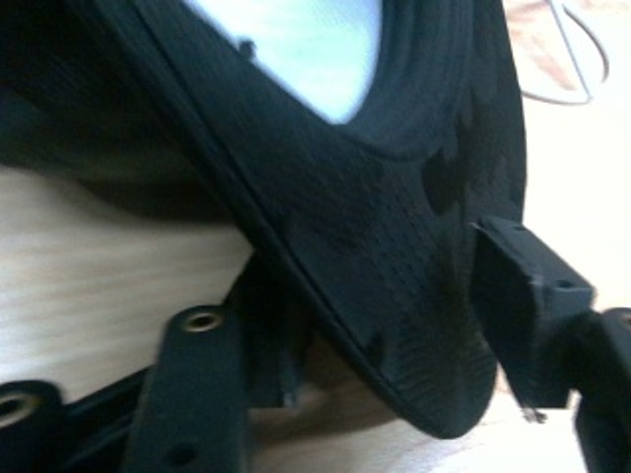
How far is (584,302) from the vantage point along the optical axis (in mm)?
69

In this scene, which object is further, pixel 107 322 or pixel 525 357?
pixel 107 322

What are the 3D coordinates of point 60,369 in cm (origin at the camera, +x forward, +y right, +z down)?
(11.3, -6.4, 3.4)

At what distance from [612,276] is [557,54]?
0.156 metres

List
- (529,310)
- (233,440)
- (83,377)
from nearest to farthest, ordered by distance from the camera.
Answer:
(233,440), (529,310), (83,377)

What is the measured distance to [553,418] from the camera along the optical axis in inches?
5.02

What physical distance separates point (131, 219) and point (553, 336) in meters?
0.121

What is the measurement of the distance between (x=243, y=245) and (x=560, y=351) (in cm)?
9.7

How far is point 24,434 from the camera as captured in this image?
0.056 metres

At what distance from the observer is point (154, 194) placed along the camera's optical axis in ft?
0.473

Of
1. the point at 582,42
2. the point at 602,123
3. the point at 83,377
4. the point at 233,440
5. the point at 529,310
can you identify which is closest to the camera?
the point at 233,440

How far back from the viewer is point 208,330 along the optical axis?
70 mm

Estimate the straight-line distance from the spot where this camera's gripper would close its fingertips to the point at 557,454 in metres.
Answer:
0.081

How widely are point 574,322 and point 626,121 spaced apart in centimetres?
21.7

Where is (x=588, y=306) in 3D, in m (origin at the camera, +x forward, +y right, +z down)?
(0.069, 0.047, 0.012)

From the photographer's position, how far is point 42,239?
13.0 cm

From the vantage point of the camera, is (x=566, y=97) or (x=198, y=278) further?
(x=566, y=97)

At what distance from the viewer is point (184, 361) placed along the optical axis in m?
0.064

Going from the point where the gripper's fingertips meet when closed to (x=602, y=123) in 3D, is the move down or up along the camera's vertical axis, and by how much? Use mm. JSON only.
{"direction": "up", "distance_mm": 68}

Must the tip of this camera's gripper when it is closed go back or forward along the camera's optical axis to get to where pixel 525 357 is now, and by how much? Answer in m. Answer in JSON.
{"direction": "back", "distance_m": 0.036}

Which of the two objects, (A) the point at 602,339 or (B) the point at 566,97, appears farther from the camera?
(B) the point at 566,97

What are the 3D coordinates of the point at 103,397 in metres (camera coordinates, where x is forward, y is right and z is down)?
(0.067, -0.032, 0.024)

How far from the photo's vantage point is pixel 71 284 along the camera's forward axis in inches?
4.90

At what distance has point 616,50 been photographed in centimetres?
26.7

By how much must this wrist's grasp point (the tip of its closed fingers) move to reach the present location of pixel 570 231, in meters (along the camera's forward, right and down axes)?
(0.060, 0.087, -0.009)

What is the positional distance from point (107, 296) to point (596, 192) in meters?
0.203
